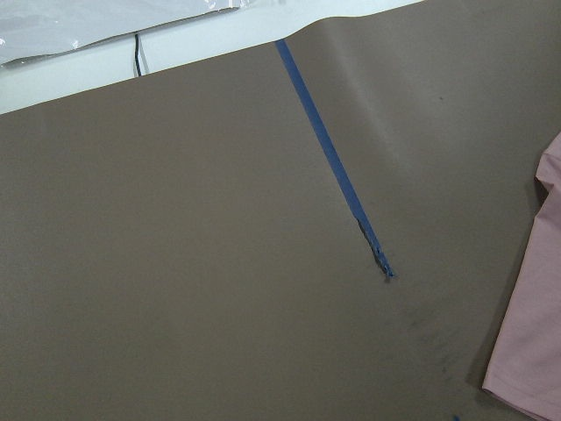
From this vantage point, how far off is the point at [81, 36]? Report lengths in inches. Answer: 19.2 in
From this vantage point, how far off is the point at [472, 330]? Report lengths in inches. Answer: 12.2 in
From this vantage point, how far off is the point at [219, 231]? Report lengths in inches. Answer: 13.1 in
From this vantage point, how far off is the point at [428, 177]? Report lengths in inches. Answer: 14.0 in
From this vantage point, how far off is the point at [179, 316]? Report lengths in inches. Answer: 12.2 in
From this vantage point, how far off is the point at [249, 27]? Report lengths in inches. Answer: 19.9 in
